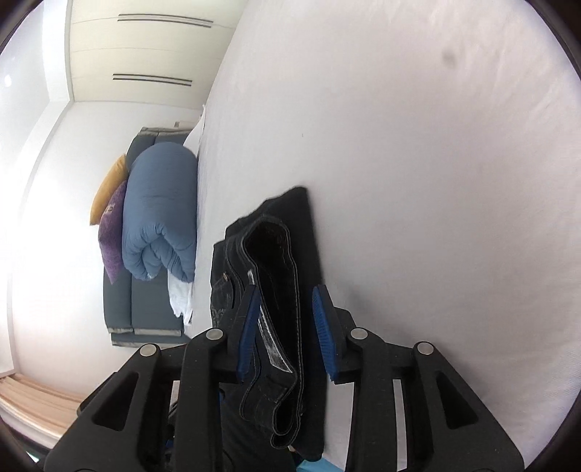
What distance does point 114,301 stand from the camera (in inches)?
54.18

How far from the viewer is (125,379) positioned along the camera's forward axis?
50 mm

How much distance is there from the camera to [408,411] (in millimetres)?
56

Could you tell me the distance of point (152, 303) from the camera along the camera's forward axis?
157.8 centimetres

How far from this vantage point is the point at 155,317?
1.565 metres

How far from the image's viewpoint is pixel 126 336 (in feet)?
4.588

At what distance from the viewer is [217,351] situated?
0.237ft

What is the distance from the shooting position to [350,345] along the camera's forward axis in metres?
0.077

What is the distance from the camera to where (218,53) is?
5.198 ft
